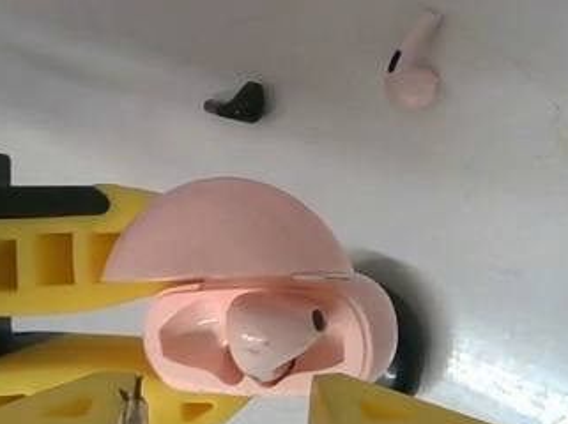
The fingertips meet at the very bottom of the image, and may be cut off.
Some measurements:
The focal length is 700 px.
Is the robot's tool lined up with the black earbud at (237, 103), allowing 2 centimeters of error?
no

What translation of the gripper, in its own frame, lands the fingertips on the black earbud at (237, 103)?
right 0.6 centimeters / down 3.1 centimeters / forward 18.4 centimeters

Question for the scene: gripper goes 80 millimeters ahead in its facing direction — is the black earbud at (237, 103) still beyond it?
yes

